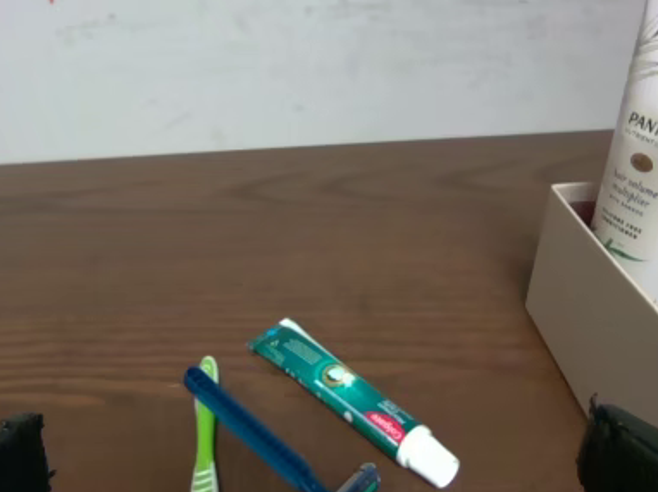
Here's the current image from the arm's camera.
**The toothpaste tube at <288, 348> less wide than 10 mm? Return a boolean.**
false

**Determine the distance from the green toothbrush at <204, 482> to the toothpaste tube at <288, 348>. No need to be exact.**
96 mm

**What is the depth value of the green toothbrush at <204, 482>? No need to be exact.**
Maybe 255 mm.

